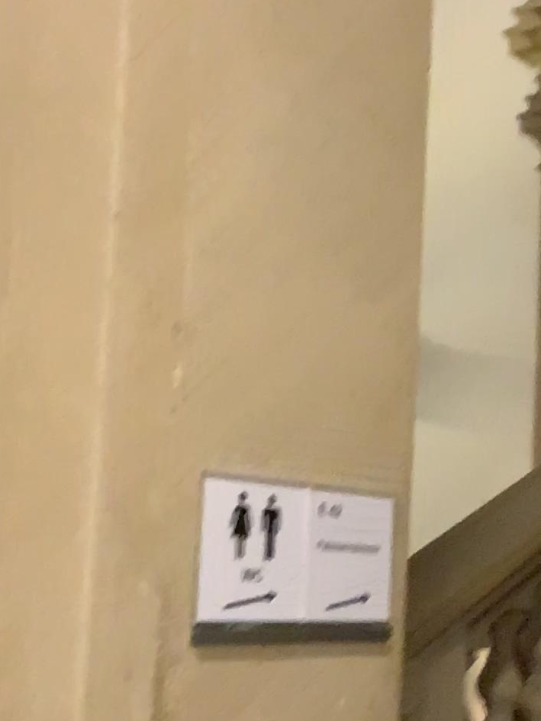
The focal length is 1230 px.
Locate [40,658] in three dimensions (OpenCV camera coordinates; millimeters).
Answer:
(-320, 416, 1717)

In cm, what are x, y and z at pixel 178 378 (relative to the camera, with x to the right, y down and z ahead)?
(-13, 3, 174)

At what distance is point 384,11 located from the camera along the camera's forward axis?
2121mm

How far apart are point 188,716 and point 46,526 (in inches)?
13.1

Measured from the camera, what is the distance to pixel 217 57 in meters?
1.84

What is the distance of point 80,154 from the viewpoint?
6.05ft

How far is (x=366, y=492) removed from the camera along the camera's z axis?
1.99m

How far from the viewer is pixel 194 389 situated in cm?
176

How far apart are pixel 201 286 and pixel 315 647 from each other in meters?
0.58

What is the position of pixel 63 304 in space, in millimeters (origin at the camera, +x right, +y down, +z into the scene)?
(-296, -81, 1799)

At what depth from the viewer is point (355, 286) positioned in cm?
201

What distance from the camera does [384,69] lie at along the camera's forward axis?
211cm

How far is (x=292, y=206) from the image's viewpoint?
193cm

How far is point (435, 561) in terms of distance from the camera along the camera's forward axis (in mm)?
2950
